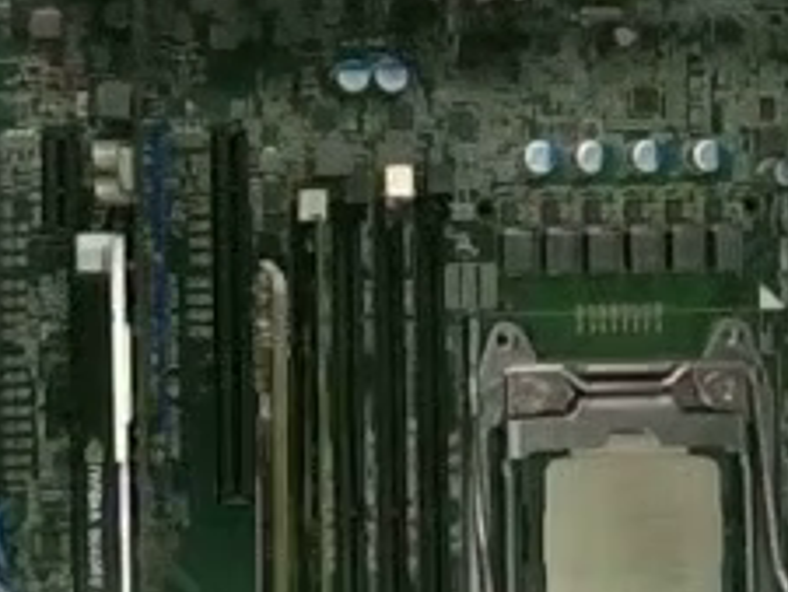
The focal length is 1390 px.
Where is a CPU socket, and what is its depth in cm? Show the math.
Location: (632, 586)
Edges: (469, 536), (777, 518)
Span in pixels = sqrt((777 - 469)^2 + (536 - 518)^2) = 309 px
Actual span: about 7.6 cm
Depth = focal length * actual span / span in pixels = 1390 * 7.6 / 309 = 34.2 cm
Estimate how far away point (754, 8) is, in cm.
34.5
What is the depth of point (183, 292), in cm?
34.1
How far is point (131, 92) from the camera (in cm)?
33.4
